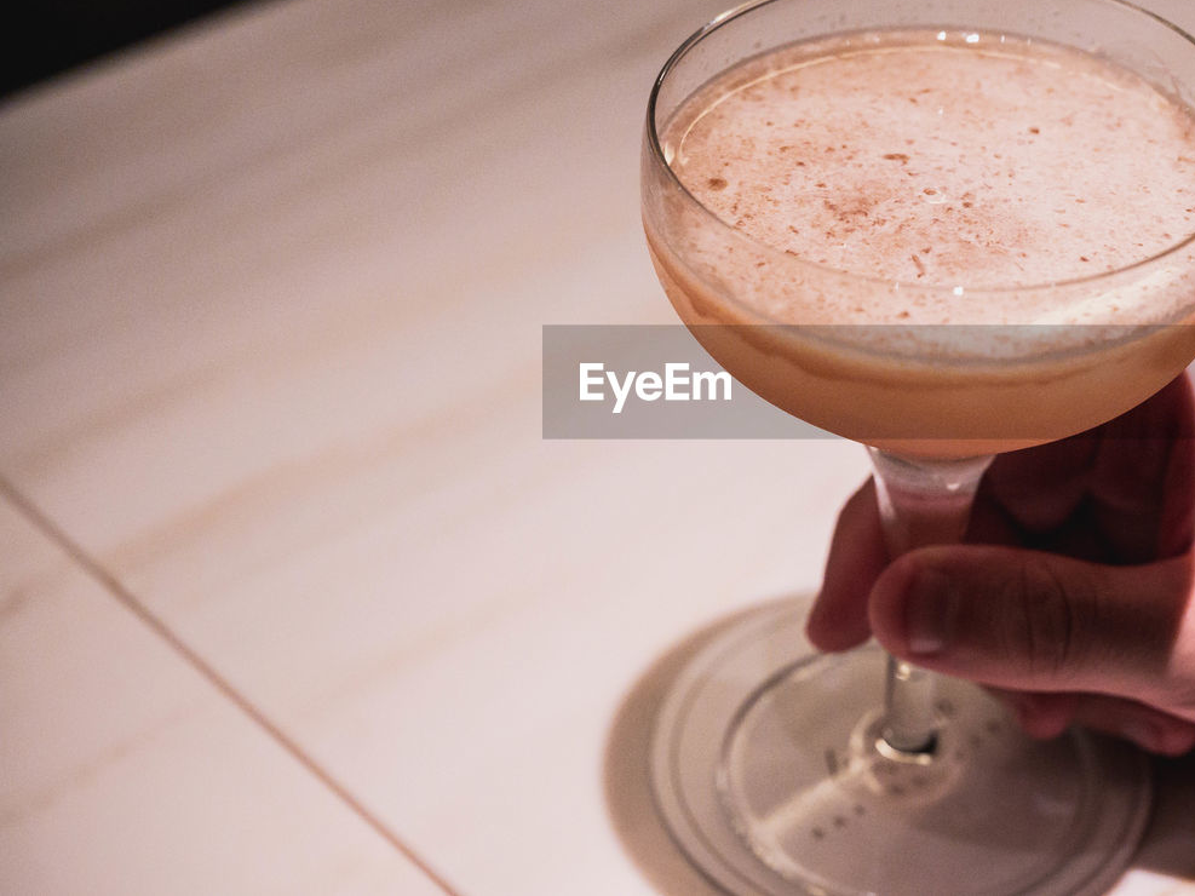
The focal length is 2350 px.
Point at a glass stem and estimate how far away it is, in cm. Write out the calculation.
Location: (903, 530)
Edge pixels: (907, 753), (925, 463)
Size in the image = √((925 - 907)² + (753 - 463)²) = 291 px
True size ≈ 5.0 cm
Depth = focal length × true size / size in the image = 2350 × 5.0 / 291 = 40.4 cm
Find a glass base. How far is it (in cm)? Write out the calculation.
Location: (874, 803)
Edge pixels: (656, 734), (1139, 836)
Size in the image = √((1139 - 656)² + (836 - 734)²) = 494 px
True size ≈ 8.6 cm
Depth = focal length × true size / size in the image = 2350 × 8.6 / 494 = 40.9 cm
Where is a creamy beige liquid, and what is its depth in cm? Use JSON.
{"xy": [944, 236], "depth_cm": 35.0}
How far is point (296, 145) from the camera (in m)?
0.534
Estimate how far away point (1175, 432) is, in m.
0.425
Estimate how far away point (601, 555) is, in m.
0.440
